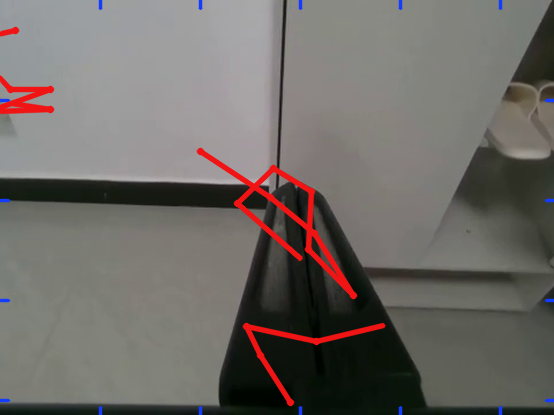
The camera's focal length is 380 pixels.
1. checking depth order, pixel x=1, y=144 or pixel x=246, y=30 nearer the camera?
pixel x=246, y=30
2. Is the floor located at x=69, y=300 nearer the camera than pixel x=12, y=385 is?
no
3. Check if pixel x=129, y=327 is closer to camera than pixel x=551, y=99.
no
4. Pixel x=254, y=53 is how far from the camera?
about 59.4 cm
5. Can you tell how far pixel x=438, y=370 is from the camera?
about 60.1 cm
